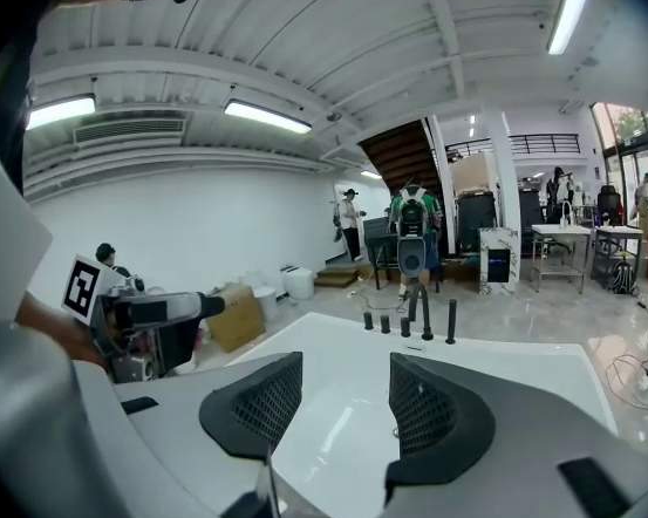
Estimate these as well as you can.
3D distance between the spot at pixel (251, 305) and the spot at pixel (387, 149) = 3.79 meters
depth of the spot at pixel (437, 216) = 1.70 meters
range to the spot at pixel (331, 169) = 3.98 meters
